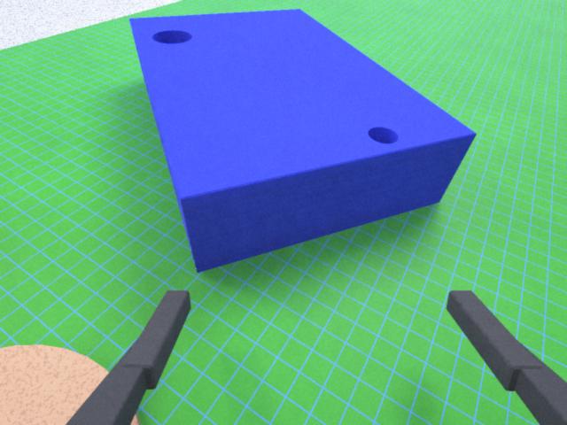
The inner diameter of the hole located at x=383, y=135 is 1.3 cm.
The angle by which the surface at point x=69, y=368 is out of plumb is 90°.
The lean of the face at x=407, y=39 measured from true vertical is 90°.
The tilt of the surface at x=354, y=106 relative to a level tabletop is 0°.
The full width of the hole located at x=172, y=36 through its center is 2.4 cm.
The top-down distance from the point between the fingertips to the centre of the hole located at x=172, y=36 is 19.0 cm.
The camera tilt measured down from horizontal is 46°.
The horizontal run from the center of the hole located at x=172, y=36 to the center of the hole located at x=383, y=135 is 15.3 cm.
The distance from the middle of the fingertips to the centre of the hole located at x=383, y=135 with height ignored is 7.5 cm.
